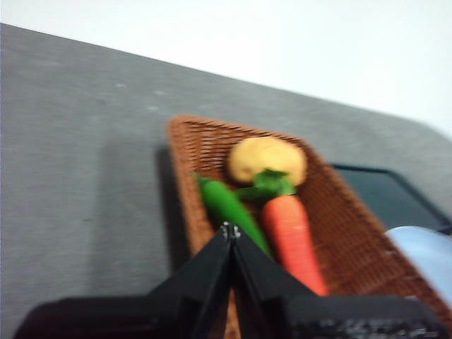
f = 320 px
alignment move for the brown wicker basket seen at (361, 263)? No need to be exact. Right 0.12 m and down 0.11 m
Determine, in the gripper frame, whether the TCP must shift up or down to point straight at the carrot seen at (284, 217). Down
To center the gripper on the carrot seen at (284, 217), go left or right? Right
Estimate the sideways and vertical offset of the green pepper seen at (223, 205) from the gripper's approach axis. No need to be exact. Left 0.01 m and down 0.06 m
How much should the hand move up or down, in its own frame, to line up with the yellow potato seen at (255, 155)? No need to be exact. Down 0.04 m
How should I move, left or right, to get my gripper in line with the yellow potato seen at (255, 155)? Right
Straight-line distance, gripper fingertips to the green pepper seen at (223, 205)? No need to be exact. Roughly 0.16 m
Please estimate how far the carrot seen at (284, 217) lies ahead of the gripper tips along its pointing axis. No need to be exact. Roughly 0.15 m
